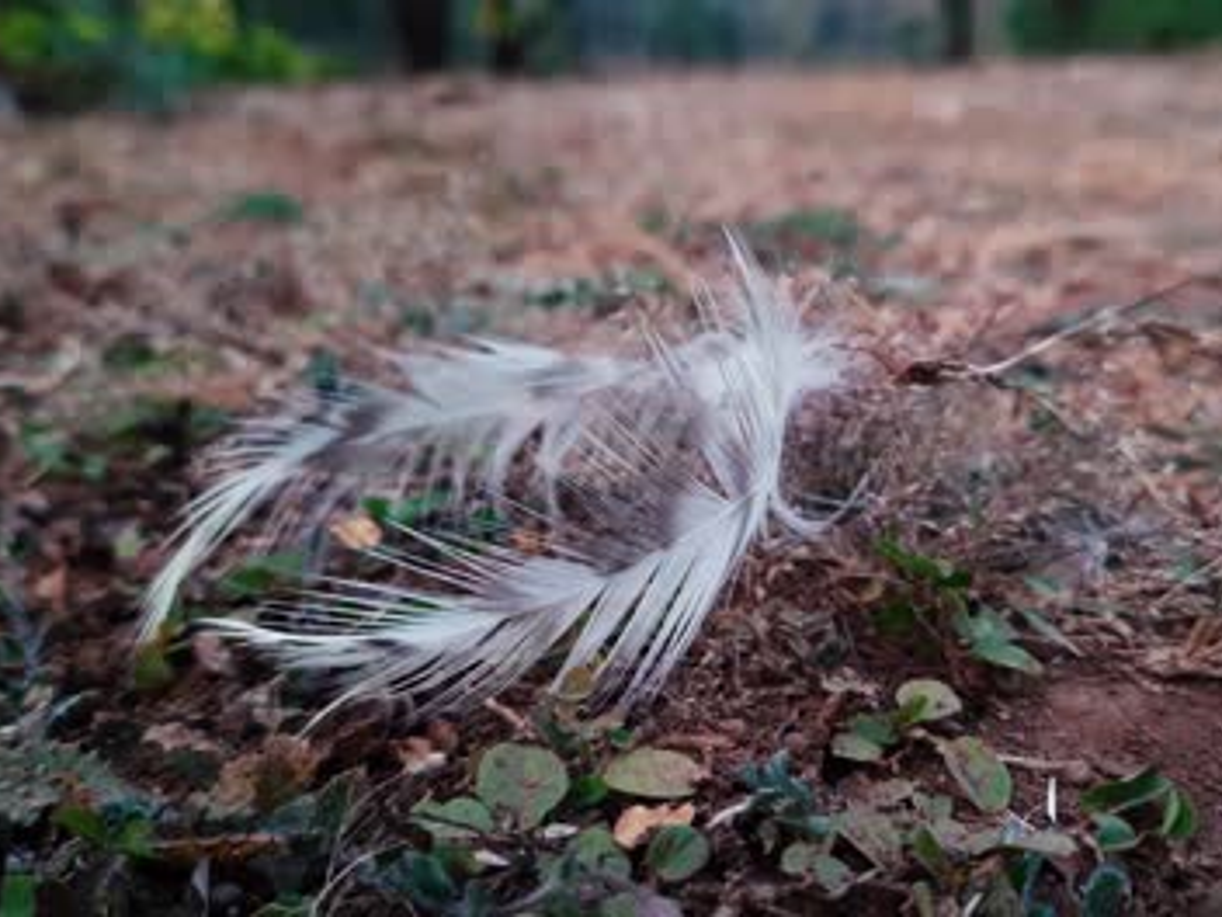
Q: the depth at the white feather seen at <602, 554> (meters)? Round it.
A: ~0.34m.
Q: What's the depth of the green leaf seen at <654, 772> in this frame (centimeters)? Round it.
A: ~32cm.
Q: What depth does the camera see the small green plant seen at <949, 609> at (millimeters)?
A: ~341mm.
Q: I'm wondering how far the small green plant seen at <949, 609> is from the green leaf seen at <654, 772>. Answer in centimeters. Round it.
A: ~5cm.
